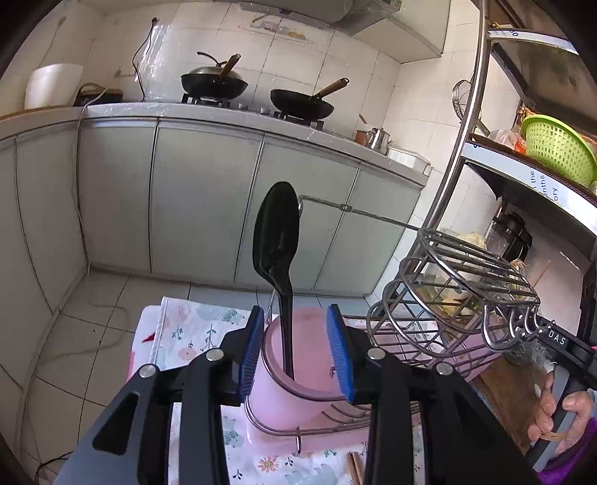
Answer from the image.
is the pink cup at (298, 395) more distant from the lens than the point at (131, 215)
Answer in JSON.
Answer:
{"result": false}
Tell me if the point at (403, 251) is nearer to the camera than 2700 millimetres. Answer in JSON.
Answer:
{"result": true}
How far back from the lens is the point at (243, 381), in millimetres? Answer in JSON.
Answer:
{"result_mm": 70}
what is distance of the point at (241, 341) to the camera
(Unit: millimetres) Answer in JSON.
Answer:
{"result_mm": 87}
